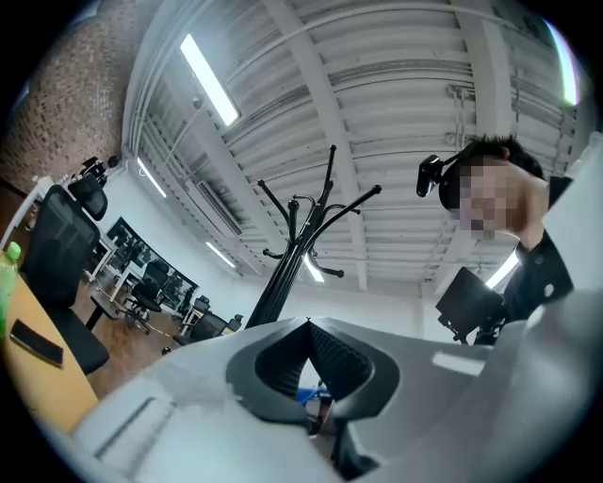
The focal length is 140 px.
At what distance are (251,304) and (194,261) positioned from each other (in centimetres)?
245.3

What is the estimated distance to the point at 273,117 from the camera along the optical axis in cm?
135.0

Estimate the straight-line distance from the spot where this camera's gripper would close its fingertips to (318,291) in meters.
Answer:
3.67

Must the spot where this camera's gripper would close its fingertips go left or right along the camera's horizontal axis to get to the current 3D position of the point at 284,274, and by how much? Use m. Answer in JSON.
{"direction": "left", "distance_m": 0.059}

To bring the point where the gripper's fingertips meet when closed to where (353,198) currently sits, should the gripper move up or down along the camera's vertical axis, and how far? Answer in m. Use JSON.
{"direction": "up", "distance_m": 0.648}

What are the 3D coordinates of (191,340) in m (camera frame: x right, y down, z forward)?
(-1.789, 1.427, 1.580)

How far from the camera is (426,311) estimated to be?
2.33 m

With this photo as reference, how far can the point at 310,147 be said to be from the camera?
1549 millimetres

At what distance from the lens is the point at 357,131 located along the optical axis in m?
1.25

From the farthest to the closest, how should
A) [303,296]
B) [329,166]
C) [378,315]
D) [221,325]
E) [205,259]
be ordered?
[205,259], [303,296], [378,315], [221,325], [329,166]

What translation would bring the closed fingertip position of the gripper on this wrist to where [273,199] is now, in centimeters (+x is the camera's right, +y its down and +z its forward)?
(-10.9, -19.2, 28.7)

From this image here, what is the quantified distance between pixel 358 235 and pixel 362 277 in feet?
3.87

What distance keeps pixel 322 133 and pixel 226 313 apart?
205.75 inches

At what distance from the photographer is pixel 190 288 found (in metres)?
3.95

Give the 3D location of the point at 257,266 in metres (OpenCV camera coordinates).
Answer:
(-1.684, 0.647, 4.546)

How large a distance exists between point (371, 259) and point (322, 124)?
2365mm

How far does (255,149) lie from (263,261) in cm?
349.2

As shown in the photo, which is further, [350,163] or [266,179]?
[266,179]

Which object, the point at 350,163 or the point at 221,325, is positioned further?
the point at 221,325

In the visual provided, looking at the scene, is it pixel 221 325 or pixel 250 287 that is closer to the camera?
pixel 221 325

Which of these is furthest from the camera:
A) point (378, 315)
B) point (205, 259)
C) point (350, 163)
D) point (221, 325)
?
point (205, 259)

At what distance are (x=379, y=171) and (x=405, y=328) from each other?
9.746 ft

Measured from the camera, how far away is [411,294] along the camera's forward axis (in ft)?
8.91

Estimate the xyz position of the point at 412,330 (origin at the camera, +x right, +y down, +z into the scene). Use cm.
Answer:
(212.1, 171.2, 228.0)

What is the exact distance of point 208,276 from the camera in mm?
4462

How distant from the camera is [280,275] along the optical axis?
29.1cm

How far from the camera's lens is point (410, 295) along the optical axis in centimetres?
271.7
